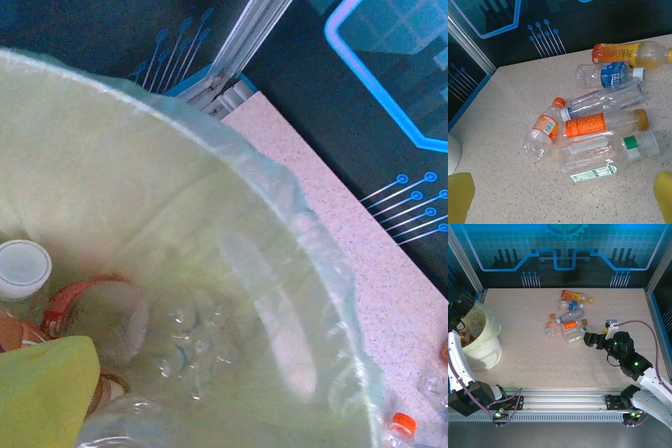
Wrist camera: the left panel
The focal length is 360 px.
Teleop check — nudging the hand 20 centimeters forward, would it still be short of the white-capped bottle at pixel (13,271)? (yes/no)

no

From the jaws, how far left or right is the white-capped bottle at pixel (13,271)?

Looks like 5.9 inches left.

